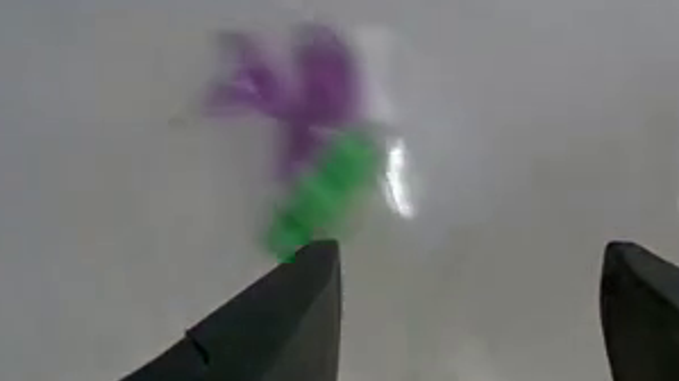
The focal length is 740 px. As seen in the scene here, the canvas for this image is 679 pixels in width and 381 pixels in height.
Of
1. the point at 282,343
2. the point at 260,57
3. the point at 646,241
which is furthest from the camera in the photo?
the point at 260,57

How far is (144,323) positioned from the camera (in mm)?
192

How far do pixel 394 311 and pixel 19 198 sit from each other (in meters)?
0.102

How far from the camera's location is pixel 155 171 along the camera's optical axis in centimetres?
19.1

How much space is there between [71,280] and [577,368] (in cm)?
12.7

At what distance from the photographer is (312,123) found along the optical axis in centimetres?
17.8

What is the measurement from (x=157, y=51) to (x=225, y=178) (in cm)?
3.7

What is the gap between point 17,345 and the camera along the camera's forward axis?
7.91 inches

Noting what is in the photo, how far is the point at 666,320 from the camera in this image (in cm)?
8.2

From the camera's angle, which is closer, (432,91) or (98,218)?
(432,91)

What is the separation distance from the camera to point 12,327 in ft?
0.660

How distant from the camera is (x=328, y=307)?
0.093 meters

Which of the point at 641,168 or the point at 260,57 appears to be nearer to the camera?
the point at 641,168

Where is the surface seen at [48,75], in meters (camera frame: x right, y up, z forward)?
(-0.074, 0.030, 0.198)

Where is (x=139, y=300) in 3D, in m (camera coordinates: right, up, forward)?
(-0.049, -0.027, 0.192)

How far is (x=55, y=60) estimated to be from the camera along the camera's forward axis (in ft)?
0.649

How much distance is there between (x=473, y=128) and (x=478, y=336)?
49mm

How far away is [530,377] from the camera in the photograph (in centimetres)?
16.8

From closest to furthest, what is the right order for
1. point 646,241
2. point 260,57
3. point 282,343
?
point 282,343, point 646,241, point 260,57

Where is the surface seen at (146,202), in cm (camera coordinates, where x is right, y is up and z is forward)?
(-4.8, -0.3, 19.2)

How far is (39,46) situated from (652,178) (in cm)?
15.7

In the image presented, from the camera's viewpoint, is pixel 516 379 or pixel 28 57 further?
pixel 28 57

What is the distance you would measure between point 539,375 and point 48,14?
153mm
